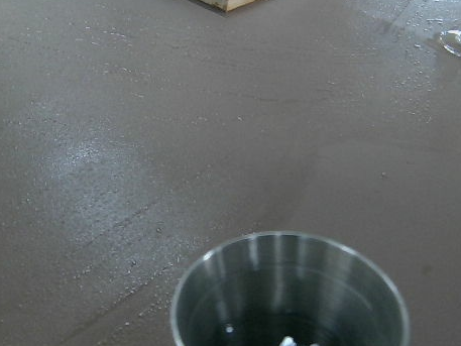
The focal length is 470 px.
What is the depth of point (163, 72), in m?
0.389
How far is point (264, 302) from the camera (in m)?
0.208
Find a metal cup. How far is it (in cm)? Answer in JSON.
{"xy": [284, 319], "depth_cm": 21.0}
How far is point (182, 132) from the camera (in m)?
0.333
